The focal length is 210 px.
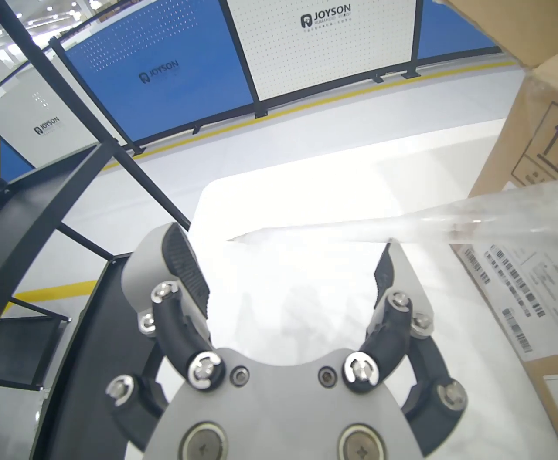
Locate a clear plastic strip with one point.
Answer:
(349, 226)

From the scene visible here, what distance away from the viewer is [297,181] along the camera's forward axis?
335mm

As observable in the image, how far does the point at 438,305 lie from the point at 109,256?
0.881 meters

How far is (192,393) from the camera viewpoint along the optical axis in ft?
0.174

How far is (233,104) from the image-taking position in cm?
204.7

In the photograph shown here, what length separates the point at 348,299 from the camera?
0.210 meters

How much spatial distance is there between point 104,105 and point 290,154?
1978 millimetres

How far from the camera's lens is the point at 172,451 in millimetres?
45

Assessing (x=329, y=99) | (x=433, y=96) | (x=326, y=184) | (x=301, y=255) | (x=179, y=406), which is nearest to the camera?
(x=179, y=406)

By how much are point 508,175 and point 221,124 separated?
2.493 metres

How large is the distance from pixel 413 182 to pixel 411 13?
2296 millimetres

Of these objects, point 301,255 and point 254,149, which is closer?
point 301,255

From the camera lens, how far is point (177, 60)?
1.730 m

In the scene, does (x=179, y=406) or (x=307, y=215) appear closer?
(x=179, y=406)

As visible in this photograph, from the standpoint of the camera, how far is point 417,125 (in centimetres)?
143.2

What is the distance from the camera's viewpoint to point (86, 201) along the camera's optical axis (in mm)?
1900

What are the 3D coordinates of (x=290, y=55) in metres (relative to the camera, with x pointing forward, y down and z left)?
(1.774, -1.540, -0.050)

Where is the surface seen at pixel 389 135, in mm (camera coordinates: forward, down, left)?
(1442, -665, -734)
